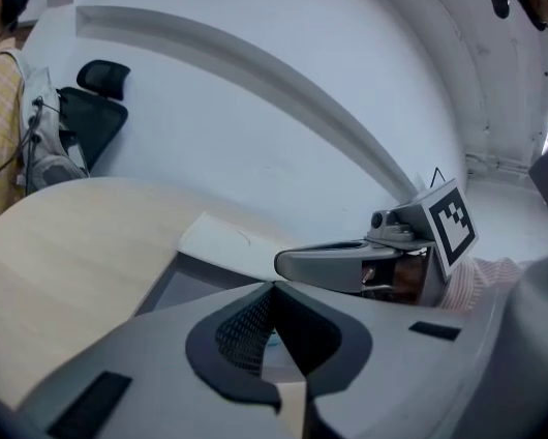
<question>pixel (x=346, y=232) vs pixel (x=323, y=177), which is further away</question>
<answer>Pixel (x=346, y=232) is more distant.</answer>
<question>pixel (x=216, y=230) vs pixel (x=339, y=151), which is further away</question>
<answer>Pixel (x=339, y=151) is more distant.</answer>
<question>pixel (x=186, y=299) vs pixel (x=285, y=199), which is further away</question>
<answer>Pixel (x=285, y=199) is more distant.</answer>
<question>For this image, determine the depth of pixel (x=384, y=139).</question>
<answer>810 millimeters from the camera.</answer>
<question>How distant is pixel (x=186, y=299) from pixel (x=339, y=151)?</question>
<answer>It's about 1045 millimeters.</answer>
